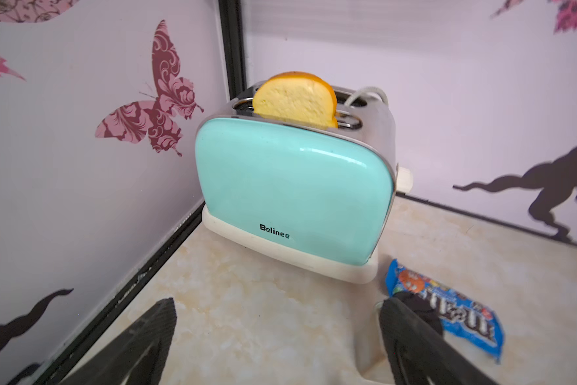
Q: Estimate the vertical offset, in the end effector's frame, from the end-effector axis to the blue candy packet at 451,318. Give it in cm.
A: Go 16.0 cm down.
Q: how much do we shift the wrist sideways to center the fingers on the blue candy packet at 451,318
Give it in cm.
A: Just about 21.2 cm to the right.
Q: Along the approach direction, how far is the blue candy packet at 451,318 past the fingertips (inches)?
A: Roughly 4.1 in.
